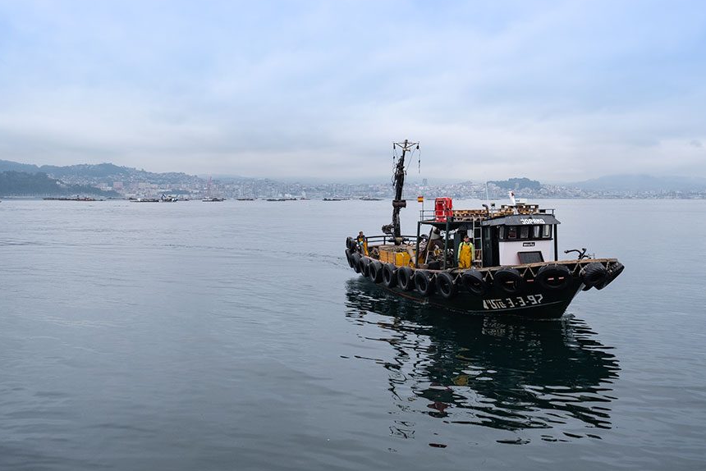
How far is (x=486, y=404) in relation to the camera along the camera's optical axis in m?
14.3

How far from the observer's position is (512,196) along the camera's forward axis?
952 inches

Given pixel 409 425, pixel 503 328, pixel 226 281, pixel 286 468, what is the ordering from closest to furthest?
pixel 286 468
pixel 409 425
pixel 503 328
pixel 226 281

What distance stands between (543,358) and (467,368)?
2.92 metres

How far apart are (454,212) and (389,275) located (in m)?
5.42

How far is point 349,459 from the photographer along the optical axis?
10.9 metres

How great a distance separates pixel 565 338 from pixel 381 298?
10786 mm

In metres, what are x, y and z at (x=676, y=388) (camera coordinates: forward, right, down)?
(15.22, 8.75, 4.14)

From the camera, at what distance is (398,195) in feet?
124

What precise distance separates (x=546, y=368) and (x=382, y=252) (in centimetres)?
1547

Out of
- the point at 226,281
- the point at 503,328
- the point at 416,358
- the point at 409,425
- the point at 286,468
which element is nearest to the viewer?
the point at 286,468

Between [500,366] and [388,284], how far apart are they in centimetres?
1227

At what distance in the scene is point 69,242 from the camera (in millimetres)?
57267

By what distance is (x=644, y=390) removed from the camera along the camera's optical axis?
1523 centimetres

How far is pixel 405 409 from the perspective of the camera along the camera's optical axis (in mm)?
13733

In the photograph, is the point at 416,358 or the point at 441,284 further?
the point at 441,284

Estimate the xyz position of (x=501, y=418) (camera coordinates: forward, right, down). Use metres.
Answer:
(13.23, 3.49, 4.33)

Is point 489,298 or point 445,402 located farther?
point 489,298

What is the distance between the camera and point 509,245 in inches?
919

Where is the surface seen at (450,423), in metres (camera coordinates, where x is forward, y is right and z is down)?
(12.94, 2.24, 4.35)

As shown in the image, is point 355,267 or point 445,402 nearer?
point 445,402

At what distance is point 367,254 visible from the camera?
34682 mm

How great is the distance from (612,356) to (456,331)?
5.65 meters
